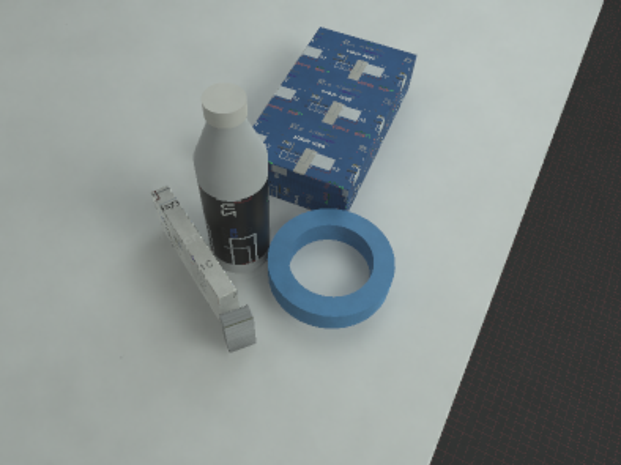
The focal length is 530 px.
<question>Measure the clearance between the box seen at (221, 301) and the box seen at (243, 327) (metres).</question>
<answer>About 0.009 m.</answer>
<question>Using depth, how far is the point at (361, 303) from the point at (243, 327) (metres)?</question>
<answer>About 0.104 m.</answer>
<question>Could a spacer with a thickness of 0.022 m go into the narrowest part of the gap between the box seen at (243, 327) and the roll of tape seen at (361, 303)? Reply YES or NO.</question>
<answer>YES.</answer>
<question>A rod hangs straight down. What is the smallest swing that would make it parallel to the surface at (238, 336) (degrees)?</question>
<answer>About 0°.</answer>
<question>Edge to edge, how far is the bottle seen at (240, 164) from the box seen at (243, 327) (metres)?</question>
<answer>About 0.059 m.</answer>
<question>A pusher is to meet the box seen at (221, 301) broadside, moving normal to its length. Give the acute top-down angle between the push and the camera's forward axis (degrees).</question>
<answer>About 57°.</answer>
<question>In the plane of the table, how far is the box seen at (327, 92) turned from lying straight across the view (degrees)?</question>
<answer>About 67°.</answer>
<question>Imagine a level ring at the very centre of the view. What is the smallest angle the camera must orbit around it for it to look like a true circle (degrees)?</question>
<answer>About 36°.</answer>
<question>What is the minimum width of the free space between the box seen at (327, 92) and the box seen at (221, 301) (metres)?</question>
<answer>About 0.076 m.</answer>
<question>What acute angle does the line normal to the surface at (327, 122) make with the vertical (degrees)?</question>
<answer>About 0°.</answer>
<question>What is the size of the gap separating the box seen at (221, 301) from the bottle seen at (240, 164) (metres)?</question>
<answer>About 0.010 m.</answer>
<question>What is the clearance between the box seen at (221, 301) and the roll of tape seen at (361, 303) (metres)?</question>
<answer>About 0.037 m.</answer>
